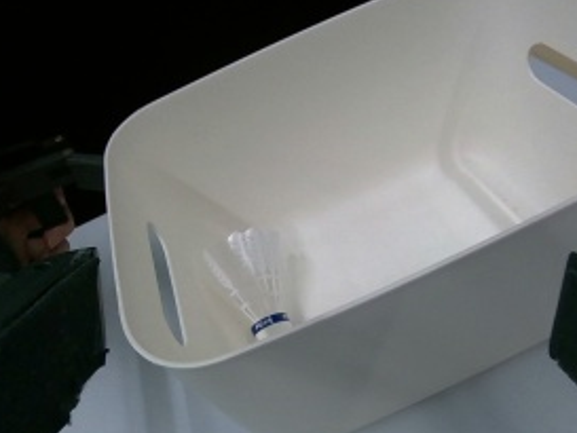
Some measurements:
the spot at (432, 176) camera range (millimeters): 372
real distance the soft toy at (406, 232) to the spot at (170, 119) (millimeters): Can't see any soft toy
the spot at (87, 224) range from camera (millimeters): 451
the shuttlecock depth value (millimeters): 315
